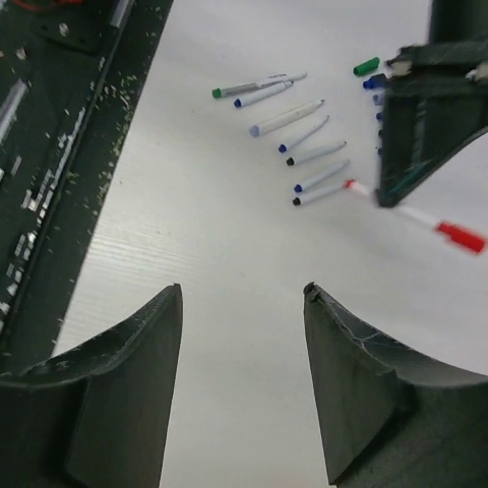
How far are the gripper fingertips from the smooth white pen barrel at pixel column 281, row 121, in centimetres? No need to be exact. Use a full sentence.

The gap from the gripper tips to the smooth white pen barrel at pixel column 281, row 121 is around 35 cm.

